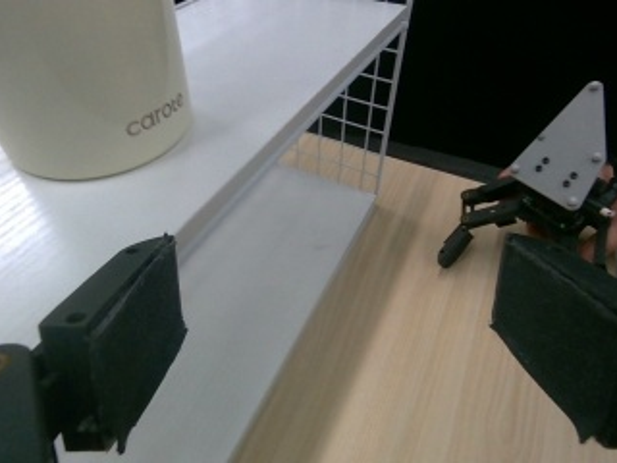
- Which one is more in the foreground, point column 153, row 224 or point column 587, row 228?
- point column 153, row 224
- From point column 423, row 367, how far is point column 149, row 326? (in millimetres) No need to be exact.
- 289 mm
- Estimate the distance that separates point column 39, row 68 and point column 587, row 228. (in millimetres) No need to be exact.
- 398 mm
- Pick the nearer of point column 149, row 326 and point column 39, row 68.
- point column 149, row 326
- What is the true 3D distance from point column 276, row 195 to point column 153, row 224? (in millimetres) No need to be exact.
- 305 mm
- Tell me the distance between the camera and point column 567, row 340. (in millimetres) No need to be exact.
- 76 mm
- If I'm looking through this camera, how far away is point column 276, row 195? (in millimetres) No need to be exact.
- 443 mm
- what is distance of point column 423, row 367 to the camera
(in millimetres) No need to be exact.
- 328 mm
